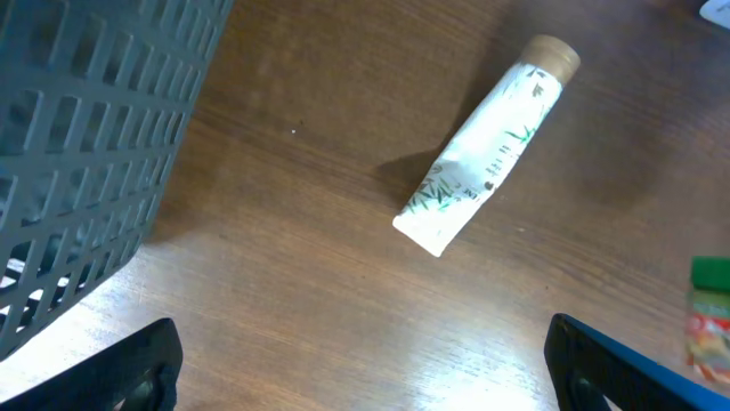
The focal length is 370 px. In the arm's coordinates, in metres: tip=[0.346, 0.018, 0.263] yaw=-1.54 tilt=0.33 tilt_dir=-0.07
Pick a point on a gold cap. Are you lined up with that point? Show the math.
Gold cap: pixel (549, 53)
Going straight down, the gripper lands at: (354, 205)
Gap right in the image: about 0.158 m
Gap up in the image: about 0.133 m
Image right, in the arm's axes = (cos(yaw), sin(yaw)) = (cos(-1.54), sin(-1.54)) = (0.031, -1.000)
Image up, in the arm's axes = (-sin(yaw), cos(yaw)) = (1.000, 0.031)
Move = gap right * image right + gap up * image up = 0.158 * (0.031, -1.000) + 0.133 * (1.000, 0.031) = (0.138, -0.154) m
Goal = tip + move = (0.346, 0.018) + (0.138, -0.154) = (0.484, -0.136) m
Length of the move = sqrt(0.138^2 + (-0.154)^2) = 0.207 m
Lined up (within 0.02 m)? 0.207 >= 0.02, so no
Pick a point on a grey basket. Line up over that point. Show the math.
Grey basket: pixel (105, 58)
Going straight down, the gripper lands at: (354, 205)
Gap right in the image: about -0.123 m
Gap up in the image: about 0.093 m
Image right, in the arm's axes = (cos(yaw), sin(yaw)) = (cos(-1.54), sin(-1.54)) = (0.031, -1.000)
Image up, in the arm's axes = (-sin(yaw), cos(yaw)) = (1.000, 0.031)
Move = gap right * image right + gap up * image up = -0.123 * (0.031, -1.000) + 0.093 * (1.000, 0.031) = (0.089, 0.126) m
Goal = tip + move = (0.346, 0.018) + (0.089, 0.126) = (0.435, 0.144) m
Length of the move = sqrt(0.089^2 + 0.126^2) = 0.154 m
Lined up already (within 0.02 m)? 0.154 >= 0.02, so no
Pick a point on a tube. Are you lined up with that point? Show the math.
Tube: pixel (475, 163)
Going straight down, the gripper lands at: (354, 205)
Gap right in the image: about 0.107 m
Gap up in the image: about 0.042 m
Image right, in the arm's axes = (cos(yaw), sin(yaw)) = (cos(-1.54), sin(-1.54)) = (0.031, -1.000)
Image up, in the arm's axes = (-sin(yaw), cos(yaw)) = (1.000, 0.031)
Move = gap right * image right + gap up * image up = 0.107 * (0.031, -1.000) + 0.042 * (1.000, 0.031) = (0.045, -0.106) m
Goal = tip + move = (0.346, 0.018) + (0.045, -0.106) = (0.391, -0.088) m
Length of the move = sqrt(0.045^2 + (-0.106)^2) = 0.115 m
Lined up (within 0.02 m)? 0.115 >= 0.02, so no
